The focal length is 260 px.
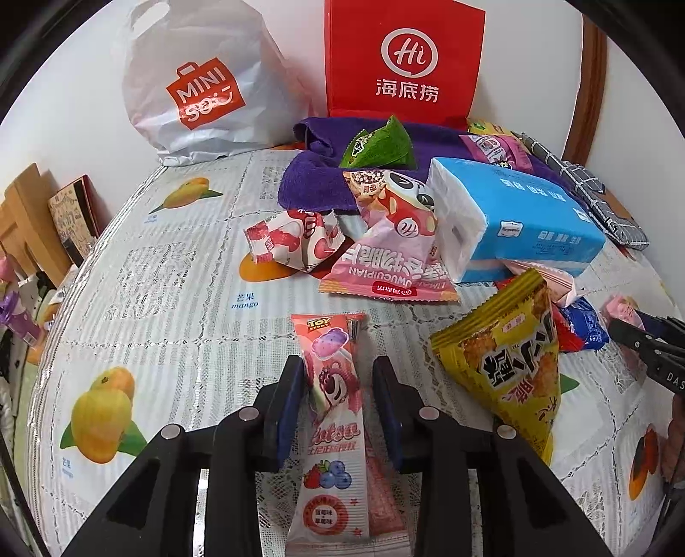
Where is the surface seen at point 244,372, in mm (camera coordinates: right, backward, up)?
(-47, -123, -38)

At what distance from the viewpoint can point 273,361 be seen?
0.128 metres

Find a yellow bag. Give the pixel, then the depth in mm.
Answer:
(509, 364), 88 mm

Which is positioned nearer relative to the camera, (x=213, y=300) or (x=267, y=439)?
(x=267, y=439)

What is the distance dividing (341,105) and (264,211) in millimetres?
236

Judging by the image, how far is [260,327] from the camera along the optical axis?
0.140m

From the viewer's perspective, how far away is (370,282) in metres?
0.148

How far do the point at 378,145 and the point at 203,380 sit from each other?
24.8cm

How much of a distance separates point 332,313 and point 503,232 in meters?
0.111

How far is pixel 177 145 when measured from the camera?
0.904 ft

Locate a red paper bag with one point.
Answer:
(402, 60)

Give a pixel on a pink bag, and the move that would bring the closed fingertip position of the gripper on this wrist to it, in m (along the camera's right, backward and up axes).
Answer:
[389, 270], offset (0.029, -0.011, 0.050)

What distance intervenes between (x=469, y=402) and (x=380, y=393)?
2.30 inches

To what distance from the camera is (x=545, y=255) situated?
0.471ft

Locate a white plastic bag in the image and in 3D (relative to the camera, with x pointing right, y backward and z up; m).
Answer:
(201,90), at (-0.175, -0.224, 0.266)

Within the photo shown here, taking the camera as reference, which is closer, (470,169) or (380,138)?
(470,169)

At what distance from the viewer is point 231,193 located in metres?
0.236

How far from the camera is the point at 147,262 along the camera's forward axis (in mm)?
173

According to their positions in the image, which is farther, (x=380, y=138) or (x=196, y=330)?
(x=380, y=138)

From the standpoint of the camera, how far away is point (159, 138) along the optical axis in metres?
0.256

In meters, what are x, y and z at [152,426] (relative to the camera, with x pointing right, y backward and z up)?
(-0.095, -0.098, -0.066)

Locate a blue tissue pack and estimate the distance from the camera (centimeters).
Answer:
(526, 214), 12.7 centimeters

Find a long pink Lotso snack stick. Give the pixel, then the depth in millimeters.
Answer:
(332, 428), 83 millimeters
